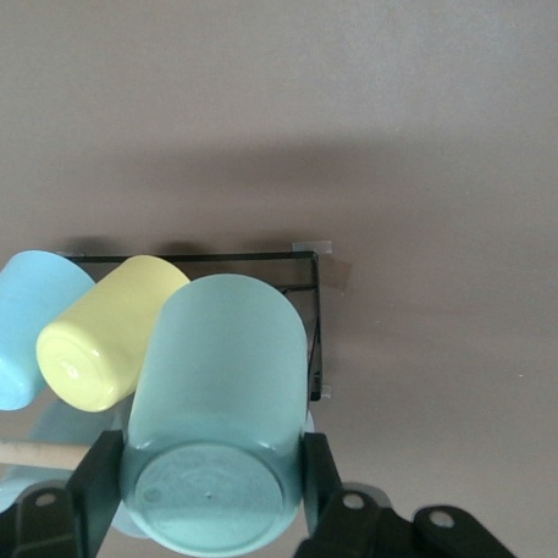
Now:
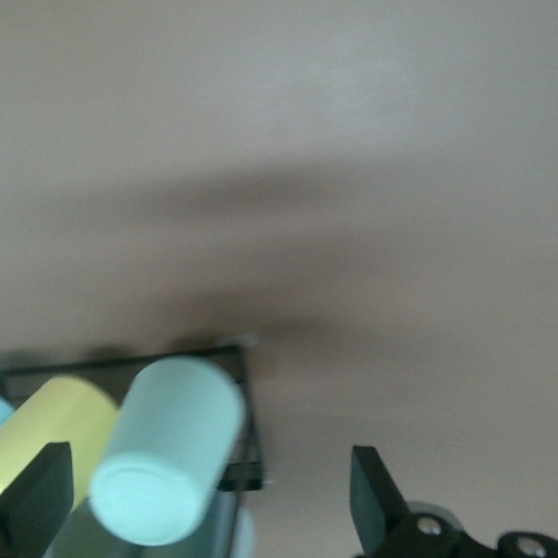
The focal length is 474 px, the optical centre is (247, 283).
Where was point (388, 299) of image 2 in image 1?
[479, 216]
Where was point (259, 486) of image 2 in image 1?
[318, 398]
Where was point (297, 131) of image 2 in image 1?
[408, 21]
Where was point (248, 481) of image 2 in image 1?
[311, 393]
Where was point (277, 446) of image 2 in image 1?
[339, 360]
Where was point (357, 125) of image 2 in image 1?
[475, 17]
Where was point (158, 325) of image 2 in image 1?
[234, 223]
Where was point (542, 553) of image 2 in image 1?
on the gripper
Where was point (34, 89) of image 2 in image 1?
out of view
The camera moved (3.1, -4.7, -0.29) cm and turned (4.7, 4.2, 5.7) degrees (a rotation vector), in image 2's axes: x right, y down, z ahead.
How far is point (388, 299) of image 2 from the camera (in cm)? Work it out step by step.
Same point in image 1: (479, 216)
Lens distortion: small
With the camera's turn undone = (479, 216) rotated by (-4.7, -4.2, -5.7) degrees = (430, 237)
Disparity in y = 237 − 299 = -62 px
Pixels from centre = 237 − 283 = -46 px
Depth = (focal length × move down − pixels from centre × move ahead) / disparity = (474 × (-4.7) − (-46) × (-0.29)) / (-62) = (-2227.8 − 13.34) / (-62) = -2241.14 / (-62) = 36.1 cm
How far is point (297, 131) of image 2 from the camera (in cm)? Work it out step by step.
Same point in image 1: (408, 21)
Lens distortion: small
With the camera's turn undone = (408, 21) rotated by (-4.7, -4.2, -5.7) degrees = (341, 62)
Disparity in y = 62 − 131 = -69 px
Pixels from centre = 62 − 283 = -221 px
Depth = (focal length × move down − pixels from centre × move ahead) / disparity = (474 × (-4.7) − (-221) × (-0.29)) / (-69) = (-2227.8 − 64.09) / (-69) = -2291.89 / (-69) = 33.2 cm
